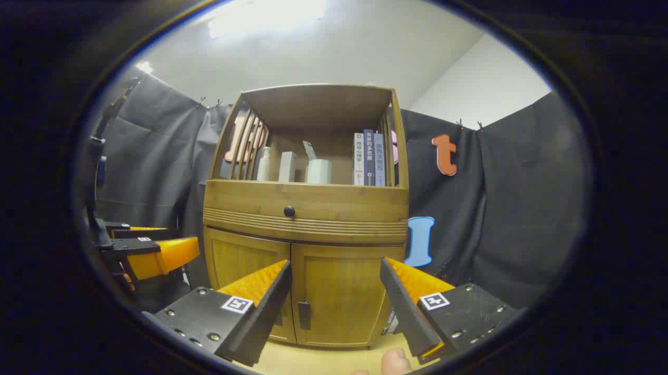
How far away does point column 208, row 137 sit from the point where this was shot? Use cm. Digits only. 84.7
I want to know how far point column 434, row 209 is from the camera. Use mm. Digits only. 881
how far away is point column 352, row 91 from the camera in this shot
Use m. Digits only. 0.555
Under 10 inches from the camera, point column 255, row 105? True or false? false
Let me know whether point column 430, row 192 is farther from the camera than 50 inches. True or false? false
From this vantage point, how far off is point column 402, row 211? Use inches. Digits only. 15.9
